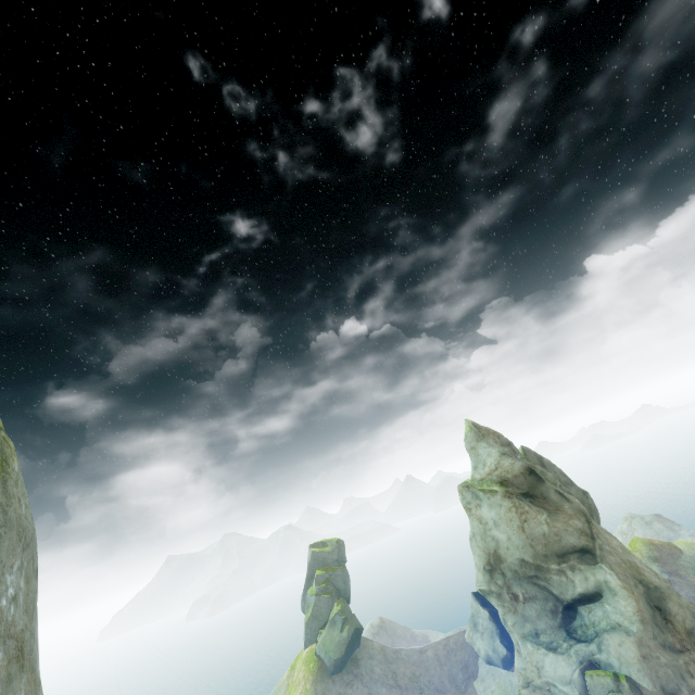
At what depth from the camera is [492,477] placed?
3962cm

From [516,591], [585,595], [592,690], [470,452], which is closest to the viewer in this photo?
[592,690]

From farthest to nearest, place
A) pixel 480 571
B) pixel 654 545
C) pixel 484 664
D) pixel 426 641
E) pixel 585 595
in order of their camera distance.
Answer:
pixel 426 641
pixel 654 545
pixel 484 664
pixel 480 571
pixel 585 595

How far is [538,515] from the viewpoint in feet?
117

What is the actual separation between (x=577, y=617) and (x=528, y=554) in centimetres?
591

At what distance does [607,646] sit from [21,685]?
4115cm

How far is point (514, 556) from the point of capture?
115ft

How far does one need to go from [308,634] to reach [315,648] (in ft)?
8.49

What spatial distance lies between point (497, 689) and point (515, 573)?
911 inches

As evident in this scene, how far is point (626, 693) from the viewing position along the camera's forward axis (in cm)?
2517

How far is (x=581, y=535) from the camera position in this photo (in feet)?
111

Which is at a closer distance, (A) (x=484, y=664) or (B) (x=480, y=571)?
(B) (x=480, y=571)

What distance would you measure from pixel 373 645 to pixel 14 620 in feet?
233

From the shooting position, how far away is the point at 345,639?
53031 millimetres

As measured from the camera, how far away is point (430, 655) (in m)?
53.4

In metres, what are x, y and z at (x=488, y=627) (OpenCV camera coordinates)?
(19.51, 38.80, 48.22)

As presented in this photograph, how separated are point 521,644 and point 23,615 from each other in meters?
44.2

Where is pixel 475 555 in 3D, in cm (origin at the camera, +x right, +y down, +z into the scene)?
(1398, 2278, 3806)

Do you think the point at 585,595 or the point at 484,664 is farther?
the point at 484,664

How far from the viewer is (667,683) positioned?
2533 centimetres

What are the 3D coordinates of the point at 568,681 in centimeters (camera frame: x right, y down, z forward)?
(1778, 2686, 2795)

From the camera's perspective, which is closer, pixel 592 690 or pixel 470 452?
pixel 592 690

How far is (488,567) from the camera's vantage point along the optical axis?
36594 millimetres
